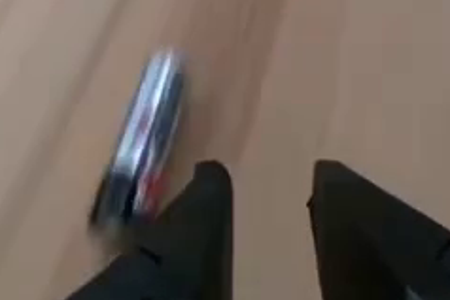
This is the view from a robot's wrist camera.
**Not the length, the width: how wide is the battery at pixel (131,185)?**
The real-world width of the battery at pixel (131,185) is close to 0.014 m.

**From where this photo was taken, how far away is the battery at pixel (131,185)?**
Looking through the camera, the battery at pixel (131,185) is about 0.148 m away.

